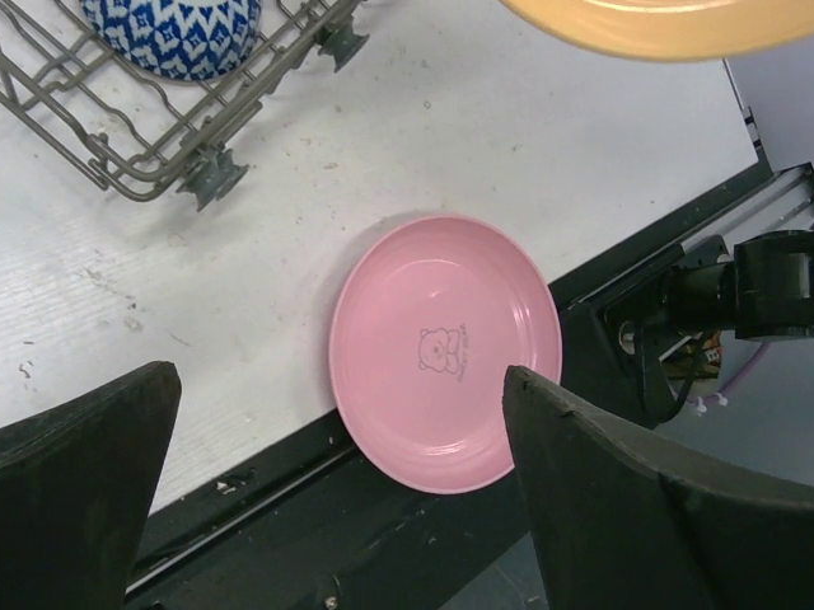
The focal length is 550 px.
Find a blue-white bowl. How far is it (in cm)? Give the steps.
Pixel: (172, 26)
Opposite edges: (104, 41), (256, 41)
Apparent size = 256 − 104 = 152 px
Physical size ≈ 9.2 cm
Distance from the camera = focal length × physical size / apparent size = 550 × 9.2 / 152 = 33.3 cm
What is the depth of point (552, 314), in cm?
43.6
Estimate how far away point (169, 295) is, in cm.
34.4
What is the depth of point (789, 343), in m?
0.614
